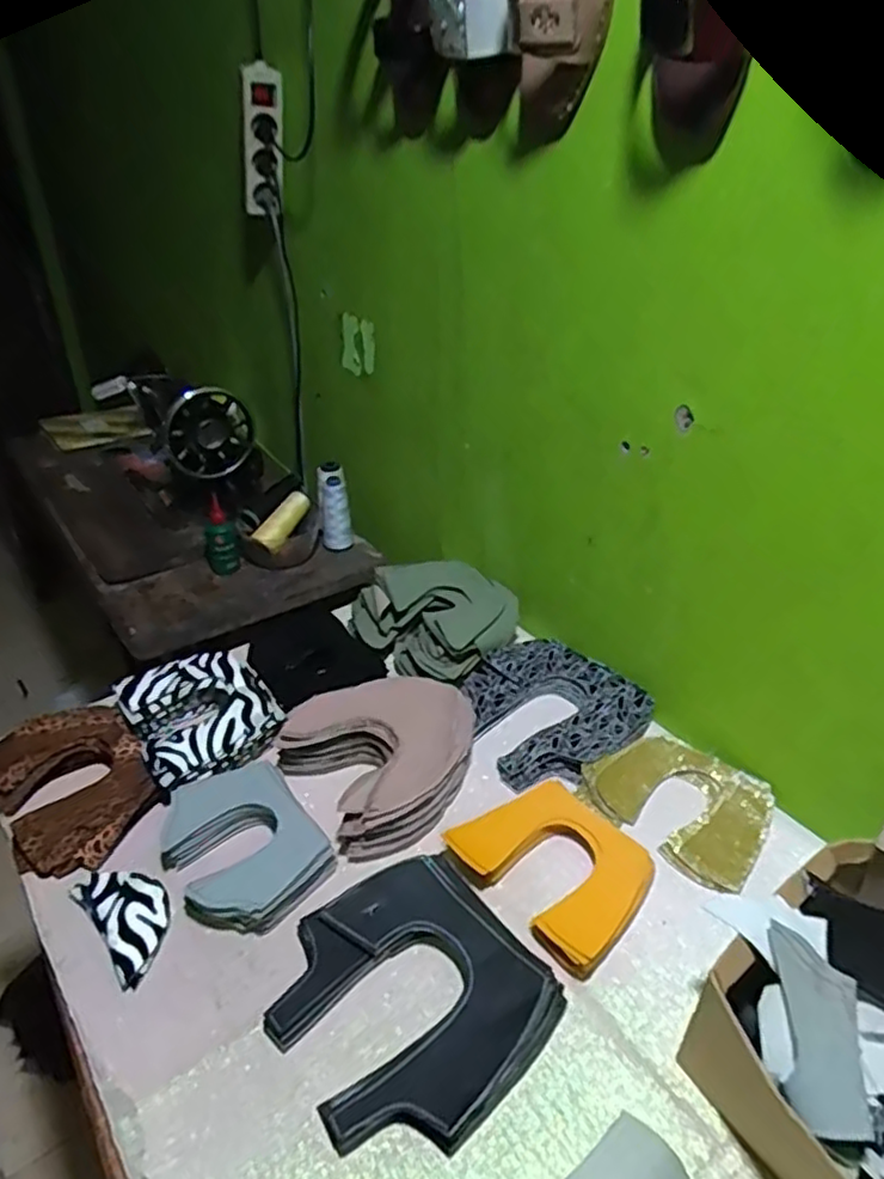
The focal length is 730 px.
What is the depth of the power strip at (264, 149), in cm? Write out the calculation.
Edges: (259, 60), (264, 217)
True span ≈ 21.7 cm
Span in pixels = √((264 - 259)² + (217 - 60)²) = 157 px
Distance = focal length · true span / span in pixels = 730 · 21.7 / 157 = 100.9 cm
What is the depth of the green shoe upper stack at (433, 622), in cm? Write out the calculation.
Edges: (348, 622), (519, 622)
True span ≈ 21.1 cm
Span in pixels = 519 - 348 = 171 px
Distance = focal length · true span / span in pixels = 730 · 21.1 / 171 = 90.1 cm
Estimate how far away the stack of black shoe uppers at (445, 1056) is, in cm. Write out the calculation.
Edges: (339, 1155), (540, 959)
True span ≈ 21.2 cm
Span in pixels = √((540 - 339)² + (1155 - 959)²) = 281 px
Distance = focal length · true span / span in pixels = 730 · 21.2 / 281 = 55.1 cm
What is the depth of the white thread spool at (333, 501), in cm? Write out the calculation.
Edges: (328, 462), (340, 552)
True span ≈ 14.0 cm
Span in pixels = √((340 - 328)² + (552 - 462)²) = 91 px
Distance = focal length · true span / span in pixels = 730 · 14.0 / 91 = 112.3 cm
